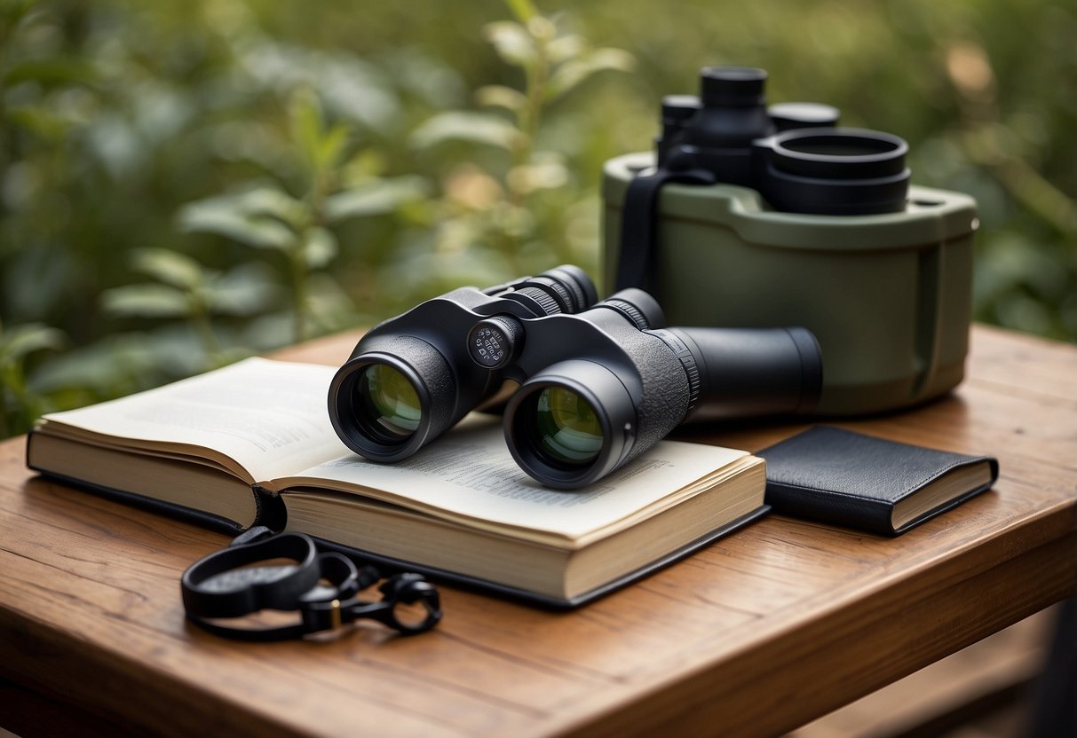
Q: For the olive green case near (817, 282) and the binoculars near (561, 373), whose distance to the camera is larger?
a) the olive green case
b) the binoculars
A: a
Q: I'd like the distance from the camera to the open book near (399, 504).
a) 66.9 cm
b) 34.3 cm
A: a
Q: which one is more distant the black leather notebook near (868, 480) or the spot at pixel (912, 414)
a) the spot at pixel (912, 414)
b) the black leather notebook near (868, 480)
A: a
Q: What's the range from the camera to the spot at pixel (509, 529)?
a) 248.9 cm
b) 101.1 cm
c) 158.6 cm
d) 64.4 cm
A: d
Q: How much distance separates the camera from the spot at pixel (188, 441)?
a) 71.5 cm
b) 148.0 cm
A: a
